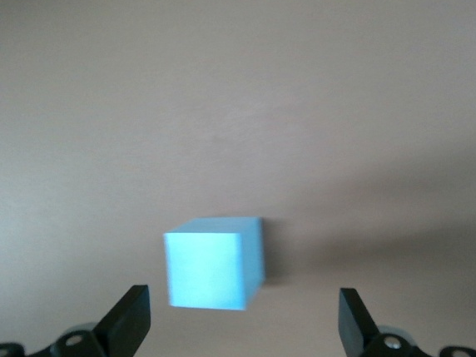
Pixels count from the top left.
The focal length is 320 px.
From the lens, the blue block is about 0.248 m away.
The lateral correction needed for the blue block is to the left.
